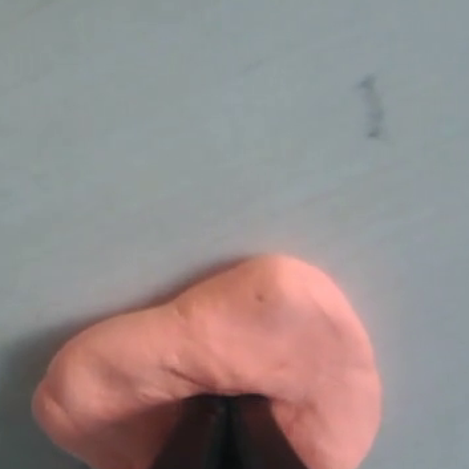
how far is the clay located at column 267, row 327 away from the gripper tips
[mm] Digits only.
24
